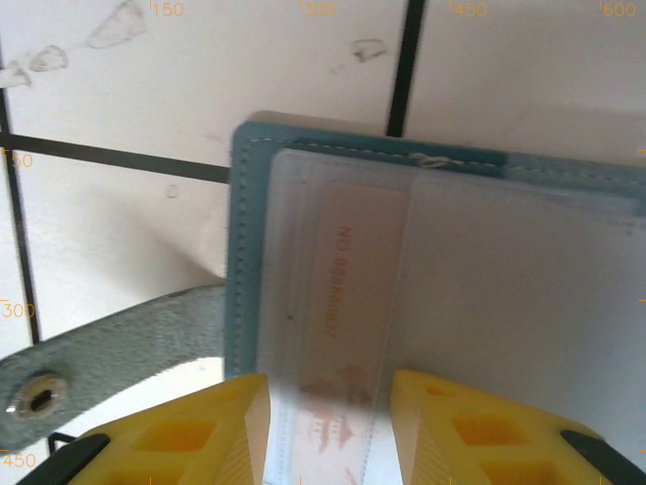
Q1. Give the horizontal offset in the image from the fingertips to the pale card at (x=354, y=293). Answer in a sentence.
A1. Seen from the wrist camera, the pale card at (x=354, y=293) is offset from the fingertips by 5 mm right.

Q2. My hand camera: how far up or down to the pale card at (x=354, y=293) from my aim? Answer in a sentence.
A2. Looking through the wrist camera, the vertical separation between the gripper's forward line and the pale card at (x=354, y=293) is 24 mm up.

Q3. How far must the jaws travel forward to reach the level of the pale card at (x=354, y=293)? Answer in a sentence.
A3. For the fingertips to be even with the pale card at (x=354, y=293), the arm must advance 6 mm.

